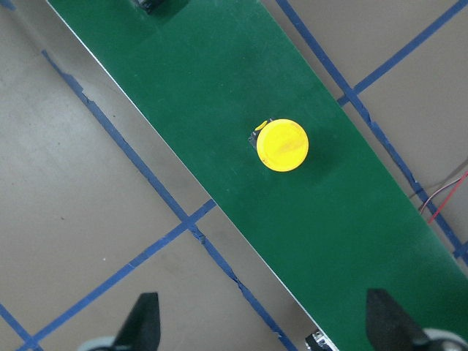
Prompt: Please give the horizontal and the vertical move that line up the jaws with the yellow cap.
Response: Right 26 millimetres; up 71 millimetres.

Prompt: Say the depth of the yellow cap.
Response: 278 millimetres.

